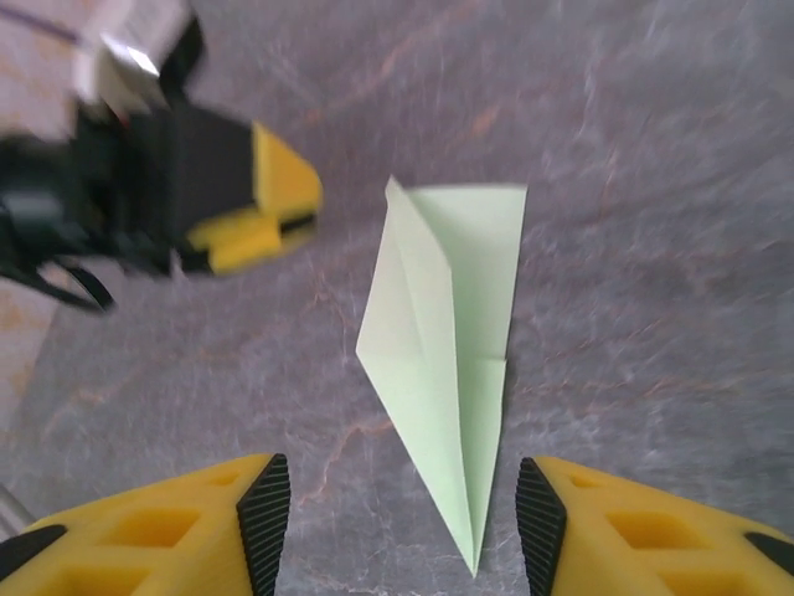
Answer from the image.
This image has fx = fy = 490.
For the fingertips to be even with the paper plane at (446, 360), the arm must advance 14.4 cm.
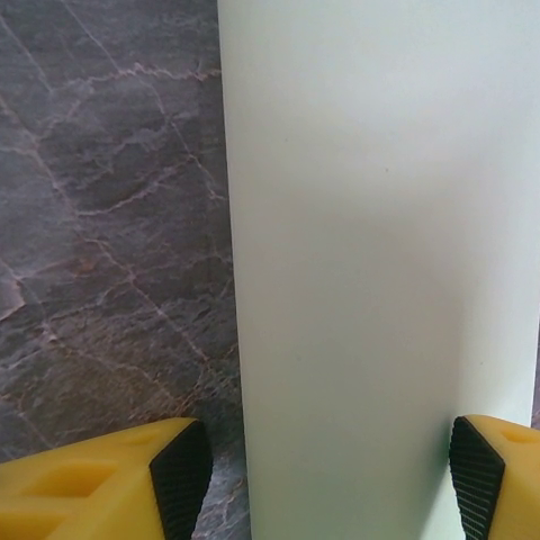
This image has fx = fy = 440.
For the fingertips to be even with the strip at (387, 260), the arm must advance 1.6 cm.
